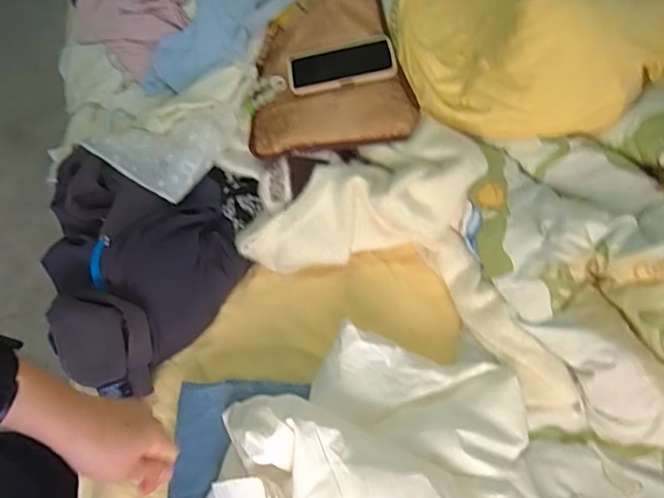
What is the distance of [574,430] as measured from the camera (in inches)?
27.72

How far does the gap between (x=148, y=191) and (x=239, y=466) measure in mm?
407

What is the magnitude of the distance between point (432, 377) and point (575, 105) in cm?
44.3

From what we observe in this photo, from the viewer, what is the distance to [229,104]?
0.894 m

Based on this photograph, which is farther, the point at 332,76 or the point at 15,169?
the point at 15,169

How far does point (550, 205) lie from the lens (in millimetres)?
751

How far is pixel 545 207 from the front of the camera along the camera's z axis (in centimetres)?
75.4

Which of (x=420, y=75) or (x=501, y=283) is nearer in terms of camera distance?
(x=501, y=283)

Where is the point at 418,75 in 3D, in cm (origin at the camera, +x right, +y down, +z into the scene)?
(13.7, -27.9, 86.8)

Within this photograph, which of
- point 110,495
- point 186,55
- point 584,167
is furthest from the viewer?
point 186,55

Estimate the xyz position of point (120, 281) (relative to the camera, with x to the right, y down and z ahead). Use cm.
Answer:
(-29.8, 4.5, 73.8)

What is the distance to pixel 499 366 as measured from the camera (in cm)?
69.4

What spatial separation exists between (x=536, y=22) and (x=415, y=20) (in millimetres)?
204

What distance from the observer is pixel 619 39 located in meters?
0.808

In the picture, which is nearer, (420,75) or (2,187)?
(420,75)

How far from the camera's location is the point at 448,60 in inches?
34.50

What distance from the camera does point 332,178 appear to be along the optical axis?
800mm

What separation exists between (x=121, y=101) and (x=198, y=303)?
1.349 feet

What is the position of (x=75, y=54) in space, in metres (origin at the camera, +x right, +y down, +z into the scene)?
(-0.499, -0.378, 0.986)

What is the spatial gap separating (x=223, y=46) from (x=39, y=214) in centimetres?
86.0

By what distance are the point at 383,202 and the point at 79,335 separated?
45.0 centimetres

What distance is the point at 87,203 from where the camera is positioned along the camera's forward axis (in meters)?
0.784

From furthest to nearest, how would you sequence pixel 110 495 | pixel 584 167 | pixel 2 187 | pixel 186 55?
pixel 2 187 → pixel 186 55 → pixel 584 167 → pixel 110 495
